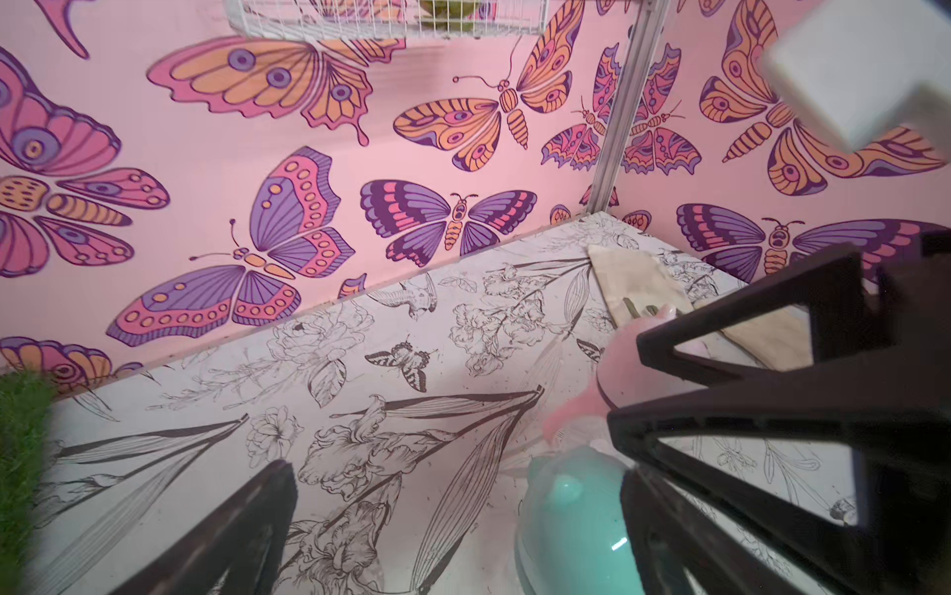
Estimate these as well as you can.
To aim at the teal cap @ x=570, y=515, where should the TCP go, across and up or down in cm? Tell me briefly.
You'd go 4.8 centimeters to the right and 5.8 centimeters down.
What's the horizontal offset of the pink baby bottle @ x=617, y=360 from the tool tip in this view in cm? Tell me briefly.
Roughly 11.1 centimeters to the right for the pink baby bottle @ x=617, y=360.
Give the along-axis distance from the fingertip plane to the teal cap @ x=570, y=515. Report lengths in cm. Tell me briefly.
2.6 centimeters more.
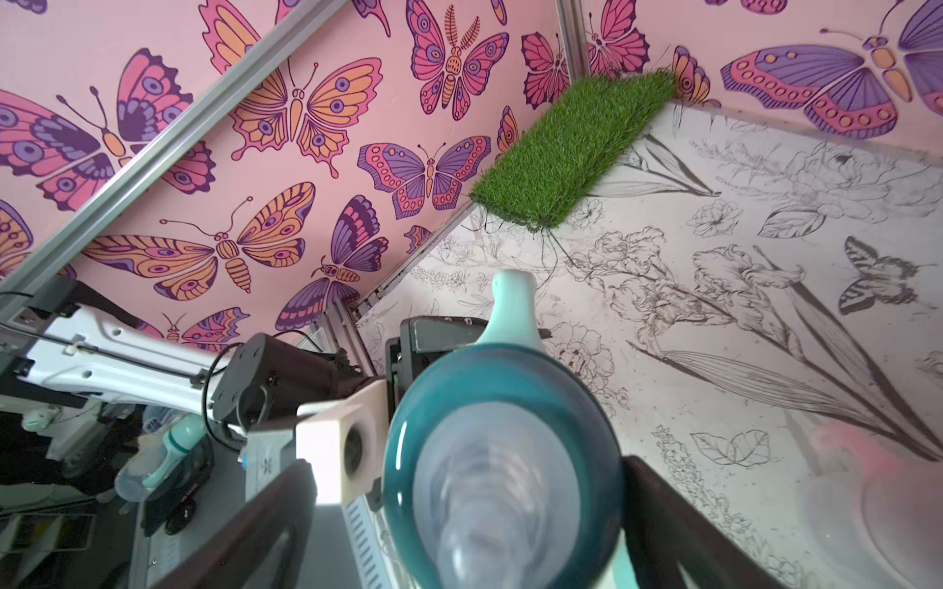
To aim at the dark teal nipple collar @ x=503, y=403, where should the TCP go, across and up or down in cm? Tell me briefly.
You'd go 0.9 centimeters to the right and 2.7 centimeters up.
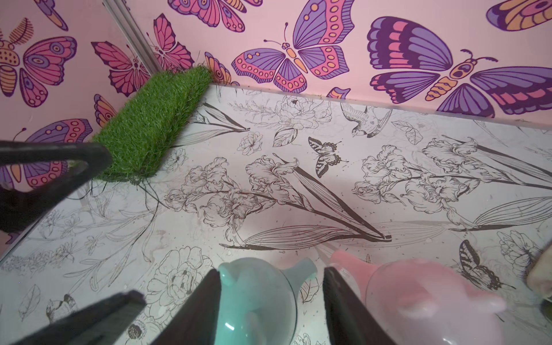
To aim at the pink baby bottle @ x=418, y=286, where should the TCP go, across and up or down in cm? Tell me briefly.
You'd go 8.9 centimeters to the right and 2.4 centimeters down.
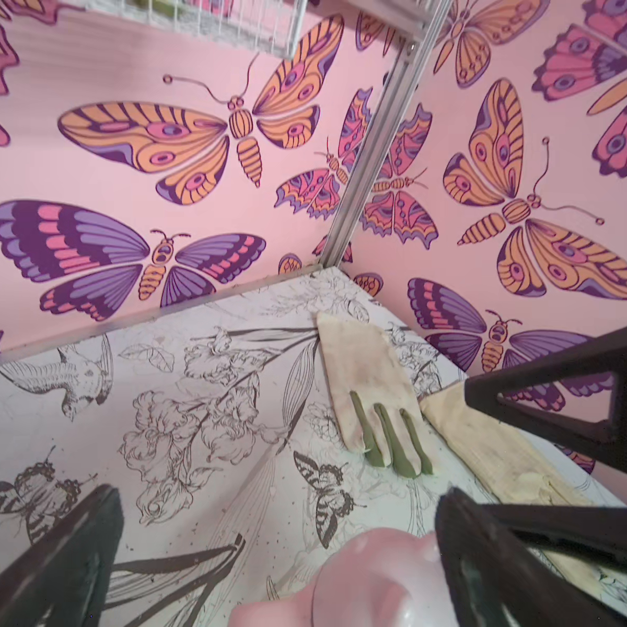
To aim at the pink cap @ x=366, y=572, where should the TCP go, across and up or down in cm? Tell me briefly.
You'd go 4.0 centimeters to the right and 8.9 centimeters down.
